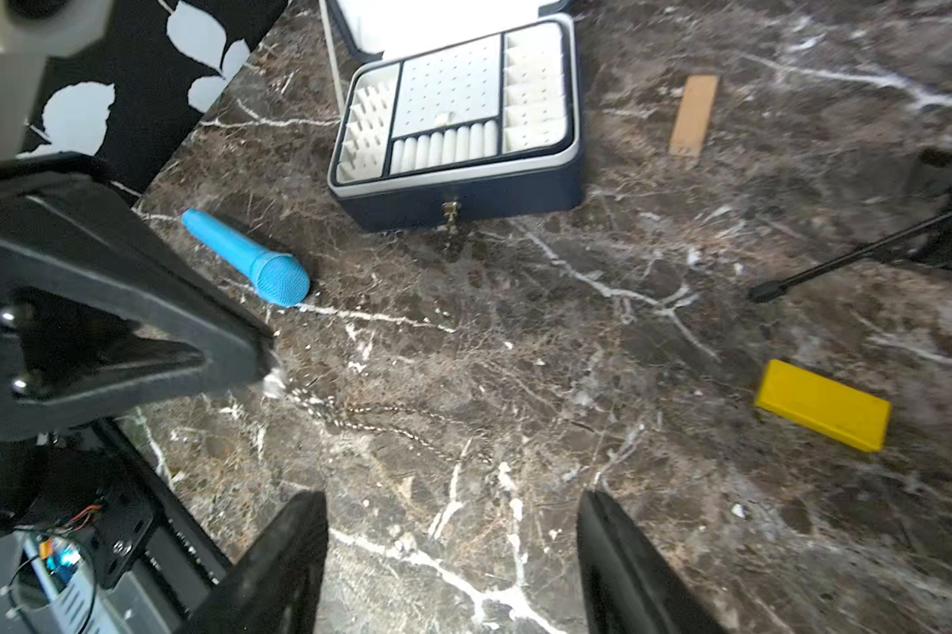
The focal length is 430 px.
Q1. Given the wrist camera frame, should the end effector be moved up or down to point directly at the small wooden block at column 702, row 84?
A1. up

Q2. Looking at the image, is the small wooden block at column 702, row 84 situated on the gripper's left or right?
A2. right

Q3. Could you work out how far sideways the hand must move to line up with the small yellow block at column 845, row 414?
A3. 239 mm to the right

